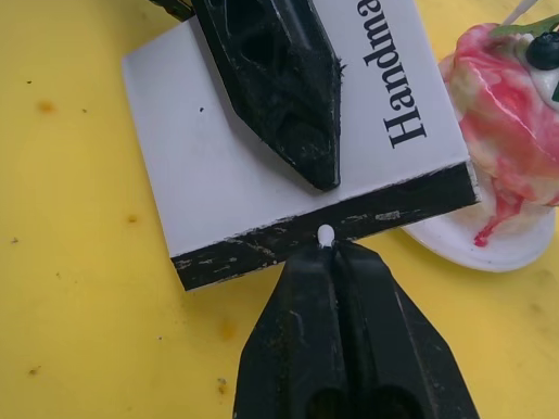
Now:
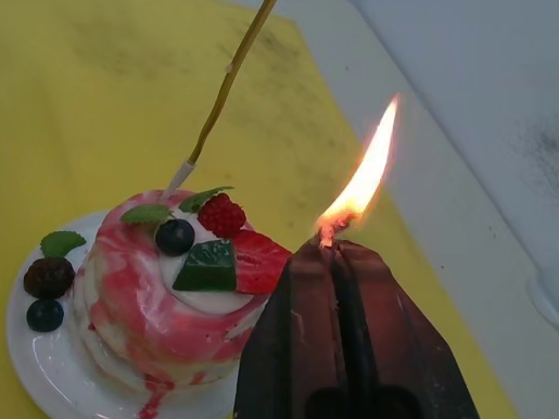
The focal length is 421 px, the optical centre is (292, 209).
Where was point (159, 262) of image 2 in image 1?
[531, 76]
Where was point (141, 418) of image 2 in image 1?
[476, 244]
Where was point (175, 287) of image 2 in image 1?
[554, 98]
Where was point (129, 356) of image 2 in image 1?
[496, 170]
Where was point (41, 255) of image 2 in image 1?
hidden
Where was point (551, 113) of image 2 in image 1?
out of view
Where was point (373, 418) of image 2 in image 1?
on the gripper
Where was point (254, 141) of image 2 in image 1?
[491, 11]
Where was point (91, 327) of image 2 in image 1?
hidden
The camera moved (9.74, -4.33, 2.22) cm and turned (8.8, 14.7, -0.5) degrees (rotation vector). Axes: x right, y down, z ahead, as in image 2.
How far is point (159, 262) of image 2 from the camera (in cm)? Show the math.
Same point in image 1: (531, 76)
Lens distortion: small
Without the rotation = (531, 76) rotated by (-8.8, -14.7, 0.5) degrees = (399, 155)
Parallax in x = 399 − 159 = 240 px
Pixels from centre = 399 − 292 = 107 px
Depth = (focal length × move right − pixels from centre × move ahead) / parallax = (421 × 9.74 − 107 × 2.22) / 240 = (4100.54 − 237.54) / 240 = 3863 / 240 = 16.1 cm
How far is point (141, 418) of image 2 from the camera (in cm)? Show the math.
Same point in image 1: (476, 244)
Lens distortion: small
Without the rotation = (476, 244) rotated by (-8.8, -14.7, 0.5) degrees = (360, 307)
Parallax in x = 360 − 141 = 219 px
Pixels from centre = 360 − 292 = 68 px
Depth = (focal length × move right − pixels from centre × move ahead) / parallax = (421 × 9.74 − 68 × 2.22) / 219 = (4100.54 − 150.96) / 219 = 3949.58 / 219 = 18.0 cm
